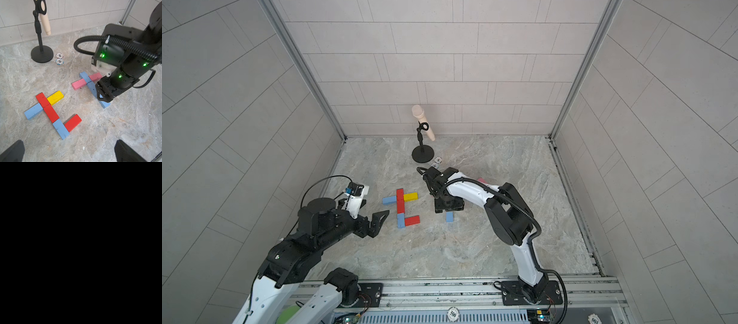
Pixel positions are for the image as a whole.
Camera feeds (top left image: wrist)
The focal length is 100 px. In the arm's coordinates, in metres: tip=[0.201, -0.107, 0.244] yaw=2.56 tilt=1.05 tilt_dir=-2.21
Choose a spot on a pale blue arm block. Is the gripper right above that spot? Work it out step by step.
Pale blue arm block: at (34, 112)
Going straight down, the gripper lands at: (62, 151)
Error right in the image ≈ -0.104 m
Error up in the image ≈ 0.110 m
Image right, in the arm's axes = (cos(yaw), sin(yaw)) = (cos(2.56), sin(2.56)) = (-0.836, 0.549)
Image up, in the arm's axes = (-sin(yaw), cos(yaw)) = (-0.549, -0.836)
Move = error right × image right + error up × image up = -0.104 × (-0.836, 0.549) + 0.110 × (-0.549, -0.836) = (0.027, -0.149) m
Goal = tip + move = (0.201, -0.107) + (0.027, -0.149) = (0.228, -0.256) m
Distance to move = √(0.027² + (-0.149)²) = 0.151 m
Lined up (within 0.02 m)? 0.151 ≥ 0.02, so no
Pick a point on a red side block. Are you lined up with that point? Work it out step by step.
Red side block: at (73, 122)
Going straight down, the gripper lands at: (62, 151)
Error right in the image ≈ 0.034 m
Error up in the image ≈ 0.078 m
Image right, in the arm's axes = (cos(yaw), sin(yaw)) = (cos(2.56), sin(2.56)) = (-0.836, 0.549)
Image up, in the arm's axes = (-sin(yaw), cos(yaw)) = (-0.549, -0.836)
Move = error right × image right + error up × image up = 0.034 × (-0.836, 0.549) + 0.078 × (-0.549, -0.836) = (-0.071, -0.047) m
Goal = tip + move = (0.201, -0.107) + (-0.071, -0.047) = (0.130, -0.154) m
Distance to move = √((-0.071)² + (-0.047)²) = 0.085 m
Lined up (within 0.02 m)? 0.085 ≥ 0.02, so no
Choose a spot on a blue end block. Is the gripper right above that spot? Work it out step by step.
Blue end block: at (60, 128)
Going straight down, the gripper lands at: (62, 151)
Error right in the image ≈ -0.010 m
Error up in the image ≈ 0.061 m
Image right, in the arm's axes = (cos(yaw), sin(yaw)) = (cos(2.56), sin(2.56)) = (-0.836, 0.549)
Image up, in the arm's axes = (-sin(yaw), cos(yaw)) = (-0.549, -0.836)
Move = error right × image right + error up × image up = -0.010 × (-0.836, 0.549) + 0.061 × (-0.549, -0.836) = (-0.025, -0.056) m
Goal = tip + move = (0.201, -0.107) + (-0.025, -0.056) = (0.176, -0.163) m
Distance to move = √((-0.025)² + (-0.056)²) = 0.061 m
Lined up (within 0.02 m)? 0.061 ≥ 0.02, so no
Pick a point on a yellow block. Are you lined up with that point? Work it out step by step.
Yellow block: at (55, 97)
Going straight down, the gripper lands at: (62, 151)
Error right in the image ≈ -0.035 m
Error up in the image ≈ 0.166 m
Image right, in the arm's axes = (cos(yaw), sin(yaw)) = (cos(2.56), sin(2.56)) = (-0.836, 0.549)
Image up, in the arm's axes = (-sin(yaw), cos(yaw)) = (-0.549, -0.836)
Move = error right × image right + error up × image up = -0.035 × (-0.836, 0.549) + 0.166 × (-0.549, -0.836) = (-0.062, -0.158) m
Goal = tip + move = (0.201, -0.107) + (-0.062, -0.158) = (0.139, -0.265) m
Distance to move = √((-0.062)² + (-0.158)²) = 0.170 m
Lined up (within 0.02 m)? 0.170 ≥ 0.02, so no
